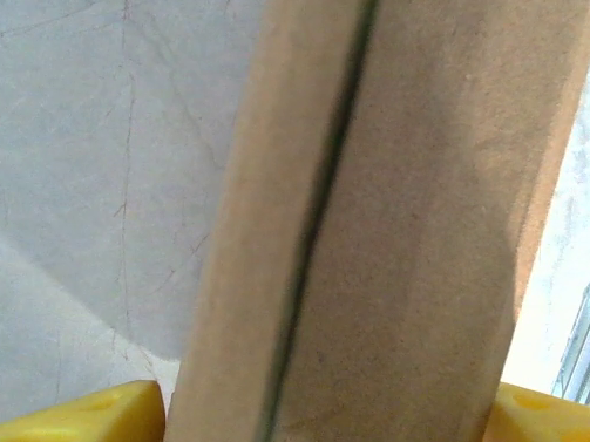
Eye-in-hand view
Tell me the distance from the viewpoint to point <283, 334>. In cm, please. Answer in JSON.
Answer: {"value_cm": 6.6}
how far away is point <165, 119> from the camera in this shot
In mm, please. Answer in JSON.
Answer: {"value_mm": 222}
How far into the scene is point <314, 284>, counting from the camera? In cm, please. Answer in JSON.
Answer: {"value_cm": 6.5}
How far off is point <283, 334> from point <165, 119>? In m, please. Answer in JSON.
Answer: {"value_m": 0.179}
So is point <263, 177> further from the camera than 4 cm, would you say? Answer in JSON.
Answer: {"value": true}
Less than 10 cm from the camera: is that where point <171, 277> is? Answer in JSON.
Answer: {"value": false}
